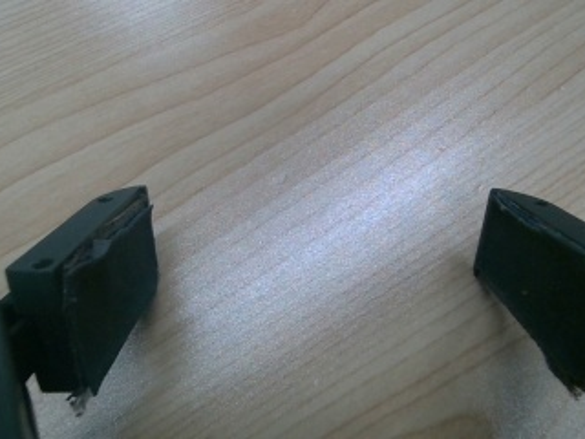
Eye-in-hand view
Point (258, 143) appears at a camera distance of 12 cm.
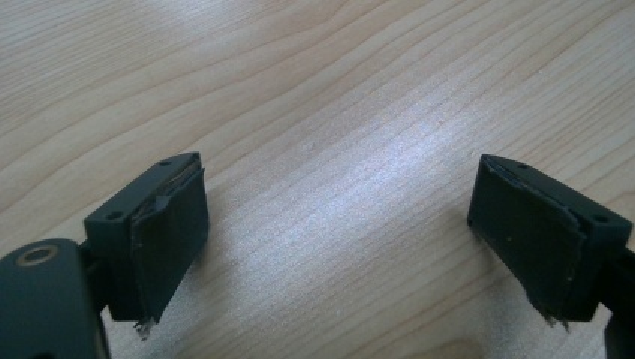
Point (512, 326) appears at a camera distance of 9 cm.
